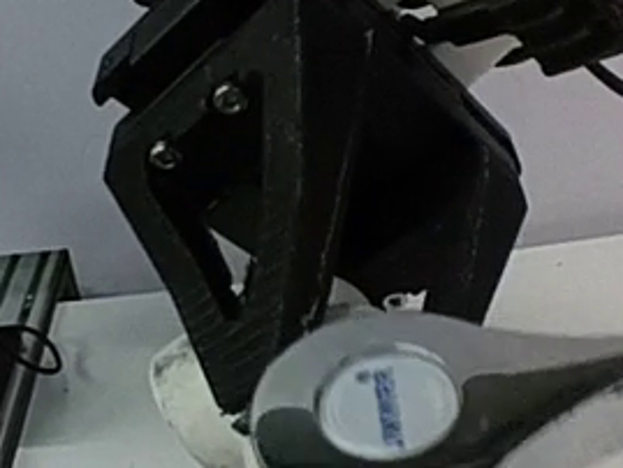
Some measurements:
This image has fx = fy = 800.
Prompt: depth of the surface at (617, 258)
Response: around 658 mm

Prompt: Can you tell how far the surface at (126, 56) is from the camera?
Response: around 184 mm

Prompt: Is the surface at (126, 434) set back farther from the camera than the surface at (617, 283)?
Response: no

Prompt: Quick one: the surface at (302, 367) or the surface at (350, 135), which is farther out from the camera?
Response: the surface at (350, 135)

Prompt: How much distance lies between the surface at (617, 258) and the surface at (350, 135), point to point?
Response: around 570 mm

